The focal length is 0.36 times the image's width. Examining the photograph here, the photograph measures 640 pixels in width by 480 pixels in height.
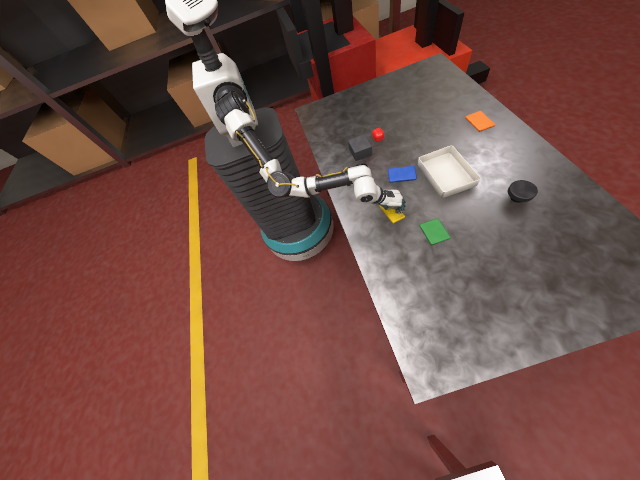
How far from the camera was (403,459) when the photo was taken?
1.290 meters

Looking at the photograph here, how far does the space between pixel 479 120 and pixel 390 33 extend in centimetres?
220.9

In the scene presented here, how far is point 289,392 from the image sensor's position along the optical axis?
1.541 metres

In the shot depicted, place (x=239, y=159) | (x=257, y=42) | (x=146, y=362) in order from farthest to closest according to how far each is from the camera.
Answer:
(x=257, y=42) → (x=146, y=362) → (x=239, y=159)

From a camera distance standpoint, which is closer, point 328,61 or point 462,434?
point 462,434

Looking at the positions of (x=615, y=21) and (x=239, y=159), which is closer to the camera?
(x=239, y=159)

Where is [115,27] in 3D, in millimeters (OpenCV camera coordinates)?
(-1907, -1981, 2335)

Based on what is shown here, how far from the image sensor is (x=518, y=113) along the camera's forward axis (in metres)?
2.201

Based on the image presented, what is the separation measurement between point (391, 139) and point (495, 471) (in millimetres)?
1268

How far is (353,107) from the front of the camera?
144.9 cm

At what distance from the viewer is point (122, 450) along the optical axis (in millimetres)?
1579

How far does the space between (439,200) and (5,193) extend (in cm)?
497.3

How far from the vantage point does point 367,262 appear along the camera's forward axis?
3.231ft

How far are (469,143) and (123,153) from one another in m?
3.664

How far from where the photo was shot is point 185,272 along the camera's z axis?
2.127 meters

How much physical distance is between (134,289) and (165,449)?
124.0 cm

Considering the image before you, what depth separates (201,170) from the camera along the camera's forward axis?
272.3 centimetres

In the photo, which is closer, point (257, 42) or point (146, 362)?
point (146, 362)

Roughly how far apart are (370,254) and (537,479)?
1.339 meters

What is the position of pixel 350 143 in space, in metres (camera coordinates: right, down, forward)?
(0.150, -0.474, 1.230)

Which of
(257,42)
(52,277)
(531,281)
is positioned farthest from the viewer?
(257,42)

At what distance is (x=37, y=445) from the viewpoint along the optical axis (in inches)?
66.95

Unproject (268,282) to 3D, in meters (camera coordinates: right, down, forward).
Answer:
(-0.395, 0.326, 1.923)
